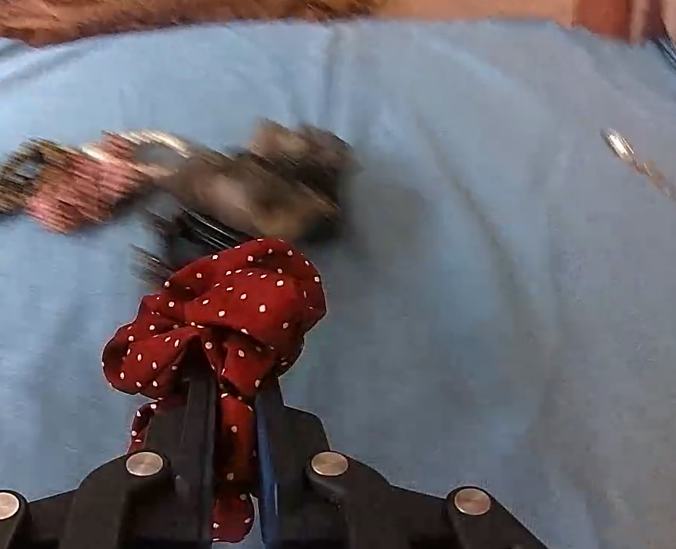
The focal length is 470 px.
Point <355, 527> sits sixty-one millimetres from the camera.
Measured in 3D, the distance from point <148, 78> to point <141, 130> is ninety-five millimetres.
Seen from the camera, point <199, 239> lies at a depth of two hundred twenty-three millimetres.
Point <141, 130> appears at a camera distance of three hundred thirty-two millimetres.
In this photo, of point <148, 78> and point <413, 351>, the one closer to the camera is point <413, 351>.
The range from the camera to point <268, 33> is four hundred forty millimetres.
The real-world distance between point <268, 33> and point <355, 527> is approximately four hundred eighty-two millimetres.
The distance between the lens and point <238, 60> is four hundred three millimetres.
